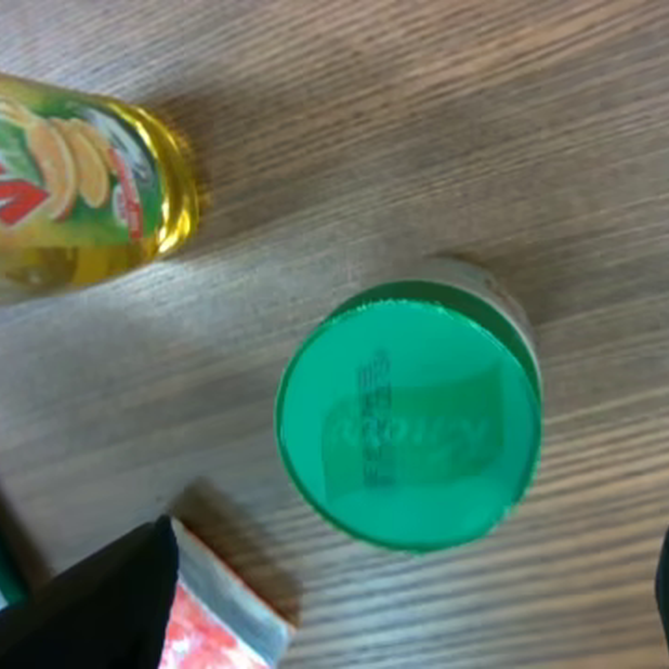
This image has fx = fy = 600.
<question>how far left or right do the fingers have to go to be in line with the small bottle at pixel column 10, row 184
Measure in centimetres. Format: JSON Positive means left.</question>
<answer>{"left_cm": 9.7}</answer>
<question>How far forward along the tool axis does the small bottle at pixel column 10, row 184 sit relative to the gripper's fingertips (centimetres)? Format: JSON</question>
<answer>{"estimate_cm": 7.2}</answer>
